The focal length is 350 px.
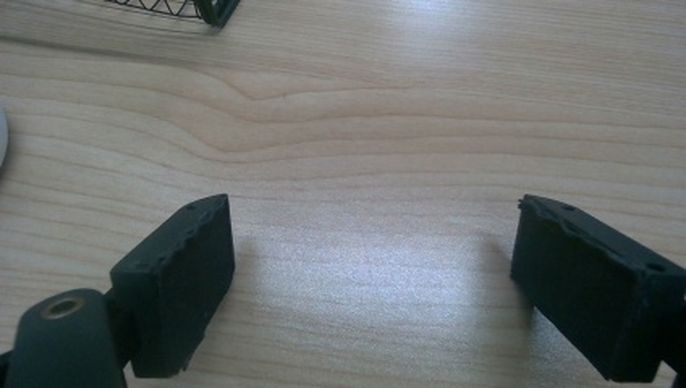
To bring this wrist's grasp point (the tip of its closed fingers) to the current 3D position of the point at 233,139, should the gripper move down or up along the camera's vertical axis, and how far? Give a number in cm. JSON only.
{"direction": "up", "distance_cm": 2.6}

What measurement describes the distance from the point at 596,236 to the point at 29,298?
144mm

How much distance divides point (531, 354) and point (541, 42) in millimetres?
127

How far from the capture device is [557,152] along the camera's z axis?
0.410ft

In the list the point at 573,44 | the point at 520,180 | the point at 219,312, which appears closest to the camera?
the point at 219,312

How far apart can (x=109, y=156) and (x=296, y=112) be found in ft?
0.22

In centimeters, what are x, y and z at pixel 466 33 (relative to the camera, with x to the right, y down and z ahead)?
(5.5, -7.1, 15.4)

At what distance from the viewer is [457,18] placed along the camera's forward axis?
0.16 m

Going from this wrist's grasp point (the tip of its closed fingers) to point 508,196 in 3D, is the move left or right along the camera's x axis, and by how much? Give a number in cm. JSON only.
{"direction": "right", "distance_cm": 4.7}

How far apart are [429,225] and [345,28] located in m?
0.10

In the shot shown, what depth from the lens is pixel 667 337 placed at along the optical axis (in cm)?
5.9

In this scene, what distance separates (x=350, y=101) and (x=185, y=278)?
9.2 cm

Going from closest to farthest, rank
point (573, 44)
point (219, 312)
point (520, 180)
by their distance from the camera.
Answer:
point (219, 312) < point (520, 180) < point (573, 44)

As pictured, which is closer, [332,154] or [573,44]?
[332,154]

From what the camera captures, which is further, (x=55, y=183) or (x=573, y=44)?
(x=573, y=44)

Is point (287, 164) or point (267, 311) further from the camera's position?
point (287, 164)

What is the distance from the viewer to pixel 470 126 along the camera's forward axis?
0.13 metres

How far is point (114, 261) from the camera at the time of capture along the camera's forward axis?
0.10 m

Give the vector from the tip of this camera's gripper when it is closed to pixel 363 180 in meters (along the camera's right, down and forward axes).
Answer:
(-0.002, -0.011, 0.007)

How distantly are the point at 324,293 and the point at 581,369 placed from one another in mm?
72

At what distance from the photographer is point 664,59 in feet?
0.48

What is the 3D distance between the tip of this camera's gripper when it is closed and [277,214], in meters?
0.03

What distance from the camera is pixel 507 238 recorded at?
0.362ft

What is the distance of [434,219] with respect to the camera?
0.370ft

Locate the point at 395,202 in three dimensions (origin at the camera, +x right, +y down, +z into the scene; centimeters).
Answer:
(1.7, 0.3, 11.5)

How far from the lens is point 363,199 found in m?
0.12

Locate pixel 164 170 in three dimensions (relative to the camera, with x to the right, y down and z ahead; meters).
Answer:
(-0.061, -0.008, 0.121)
